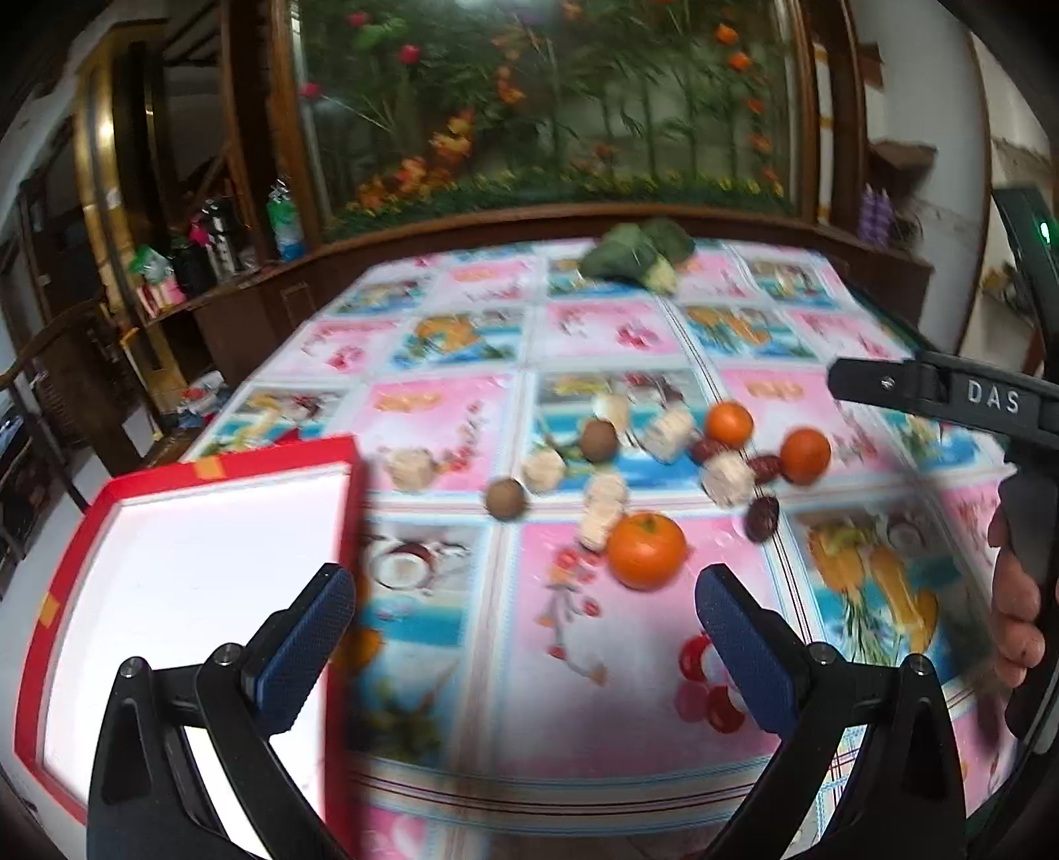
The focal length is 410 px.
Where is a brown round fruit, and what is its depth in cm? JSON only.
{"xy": [597, 443], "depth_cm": 21.6}
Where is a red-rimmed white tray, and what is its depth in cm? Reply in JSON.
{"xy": [182, 556], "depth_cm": 18.2}
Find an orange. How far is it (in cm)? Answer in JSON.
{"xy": [645, 544], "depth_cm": 15.5}
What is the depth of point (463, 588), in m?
0.177
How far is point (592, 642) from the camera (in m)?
0.151
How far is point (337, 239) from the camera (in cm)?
120.9
